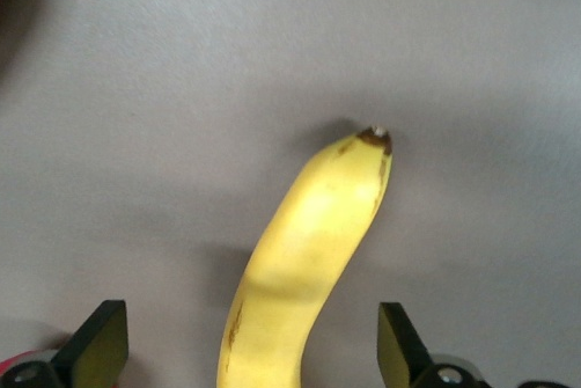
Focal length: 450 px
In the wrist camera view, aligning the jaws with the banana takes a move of 2.8 cm right and 3.8 cm up.
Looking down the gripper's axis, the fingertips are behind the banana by 1.6 cm.
